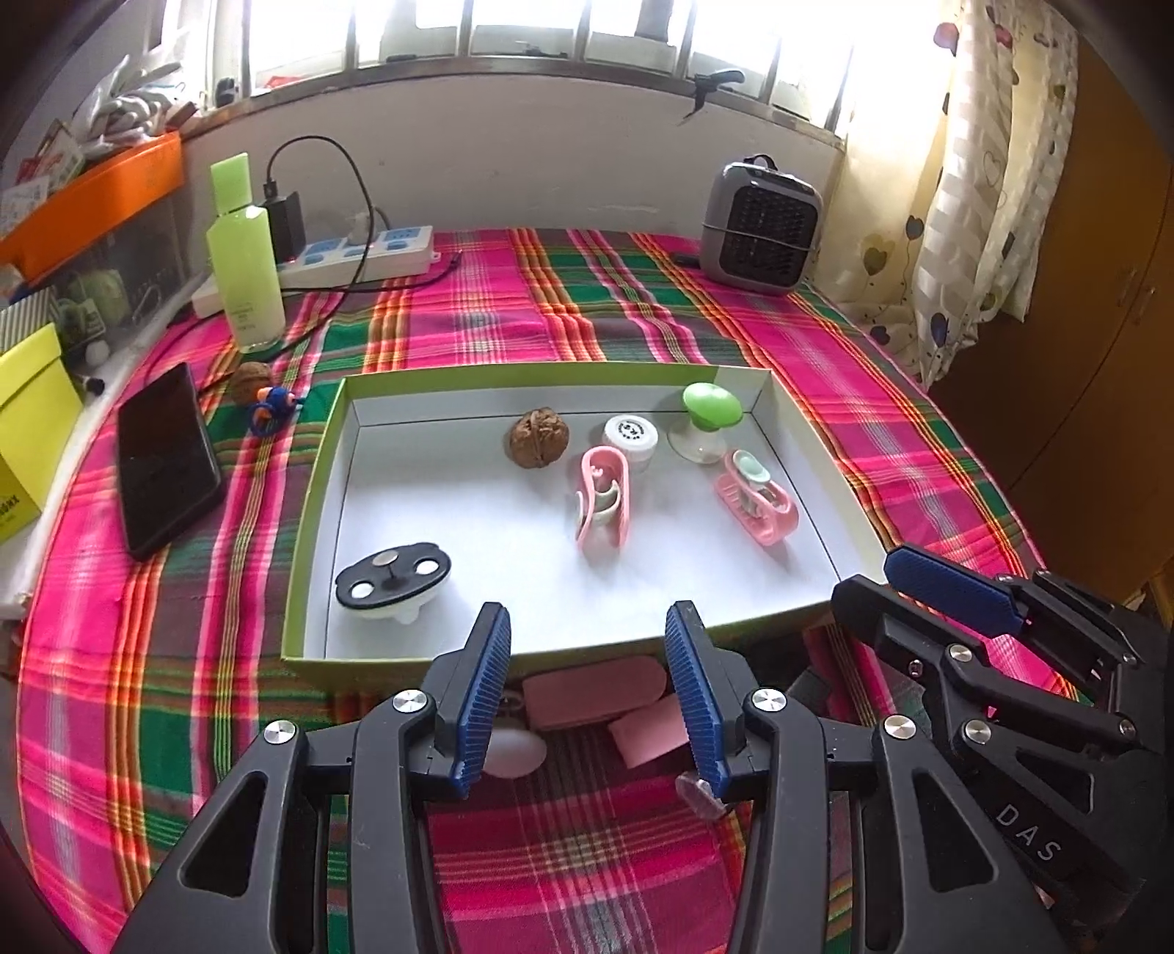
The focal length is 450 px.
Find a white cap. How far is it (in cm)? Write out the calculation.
Location: (631, 439)
Edges: (609, 419), (653, 452)
Size in pixels = √((653 − 609)² + (452 − 419)²) = 55 px
Physical size ≈ 2.8 cm
Distance from the camera = focal length × physical size ÷ size in pixels = 450 × 2.8 ÷ 55 = 22.9 cm
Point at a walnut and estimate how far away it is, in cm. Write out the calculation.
Location: (537, 437)
Edges: (516, 463), (559, 416)
Size in pixels = √((559 − 516)² + (463 − 416)²) = 64 px
Physical size ≈ 3.1 cm
Distance from the camera = focal length × physical size ÷ size in pixels = 450 × 3.1 ÷ 64 = 21.8 cm
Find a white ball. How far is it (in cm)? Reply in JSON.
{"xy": [513, 753], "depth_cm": 12.4}
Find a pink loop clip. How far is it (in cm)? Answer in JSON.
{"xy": [603, 497], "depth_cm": 19.8}
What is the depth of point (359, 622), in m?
0.159
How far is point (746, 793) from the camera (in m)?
0.062
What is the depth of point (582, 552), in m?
0.195
